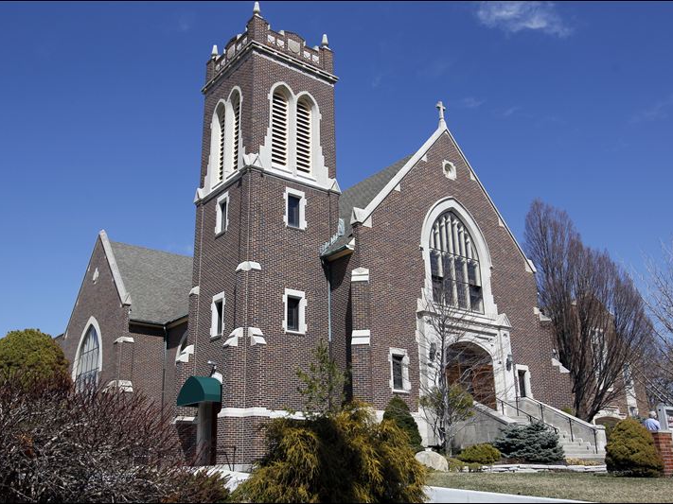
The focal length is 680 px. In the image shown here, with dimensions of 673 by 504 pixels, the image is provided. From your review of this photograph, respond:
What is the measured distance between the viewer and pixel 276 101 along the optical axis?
25850mm

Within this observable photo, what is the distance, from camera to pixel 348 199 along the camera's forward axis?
28.9 metres

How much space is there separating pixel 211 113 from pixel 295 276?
339 inches

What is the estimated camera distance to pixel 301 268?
78.2 ft

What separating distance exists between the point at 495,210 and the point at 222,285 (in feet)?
39.5

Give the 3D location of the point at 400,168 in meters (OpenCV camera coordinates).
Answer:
(2.50, -3.24, 26.42)

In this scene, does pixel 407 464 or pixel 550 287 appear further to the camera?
pixel 550 287

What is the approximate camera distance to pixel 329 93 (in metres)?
27.4

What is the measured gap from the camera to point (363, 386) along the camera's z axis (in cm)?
2112

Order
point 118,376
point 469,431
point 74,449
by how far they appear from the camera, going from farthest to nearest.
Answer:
1. point 118,376
2. point 469,431
3. point 74,449

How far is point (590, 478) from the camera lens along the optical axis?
1452 centimetres

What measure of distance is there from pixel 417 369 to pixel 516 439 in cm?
410

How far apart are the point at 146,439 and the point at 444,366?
1216 centimetres

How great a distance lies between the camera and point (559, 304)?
1238 inches

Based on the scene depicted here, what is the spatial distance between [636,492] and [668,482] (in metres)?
1.54

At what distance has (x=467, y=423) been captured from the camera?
22.7 metres

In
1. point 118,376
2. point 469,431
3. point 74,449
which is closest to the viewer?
point 74,449

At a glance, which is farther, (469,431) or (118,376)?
(118,376)

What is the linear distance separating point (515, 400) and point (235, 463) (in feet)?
36.2

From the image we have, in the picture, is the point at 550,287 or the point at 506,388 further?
the point at 550,287

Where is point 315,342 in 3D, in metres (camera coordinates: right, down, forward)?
(-0.71, 3.11, 23.27)

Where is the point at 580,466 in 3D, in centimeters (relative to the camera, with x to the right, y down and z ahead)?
(691, 608, 1932)

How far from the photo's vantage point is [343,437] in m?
12.3
